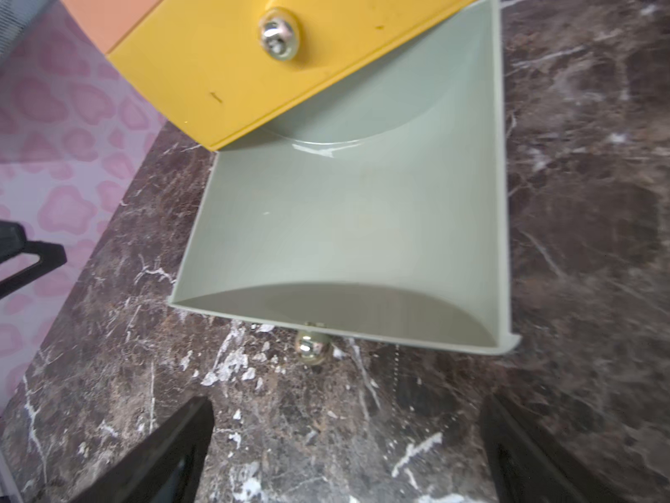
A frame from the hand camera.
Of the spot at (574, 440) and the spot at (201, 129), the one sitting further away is the spot at (201, 129).
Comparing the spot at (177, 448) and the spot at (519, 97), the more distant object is the spot at (519, 97).
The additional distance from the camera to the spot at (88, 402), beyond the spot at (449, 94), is 163 millimetres.
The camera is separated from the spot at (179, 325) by 329 millimetres.
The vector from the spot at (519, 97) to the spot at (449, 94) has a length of 71 millimetres.
